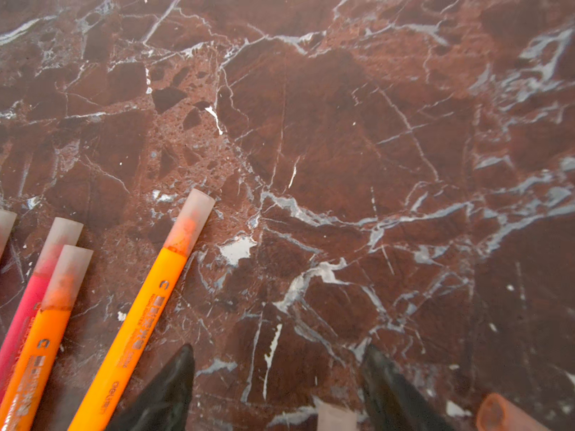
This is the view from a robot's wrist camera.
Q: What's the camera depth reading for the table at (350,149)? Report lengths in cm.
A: That's 14.6 cm.
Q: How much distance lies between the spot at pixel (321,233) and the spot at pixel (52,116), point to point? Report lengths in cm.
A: Somewhere around 25.1 cm.
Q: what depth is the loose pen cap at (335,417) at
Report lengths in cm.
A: Its depth is about 10.8 cm.
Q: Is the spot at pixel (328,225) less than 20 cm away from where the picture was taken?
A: yes
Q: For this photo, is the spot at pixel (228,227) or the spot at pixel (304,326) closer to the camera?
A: The spot at pixel (304,326), by the look of it.
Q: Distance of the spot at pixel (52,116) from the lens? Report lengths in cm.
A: Somewhere near 20.2 cm.
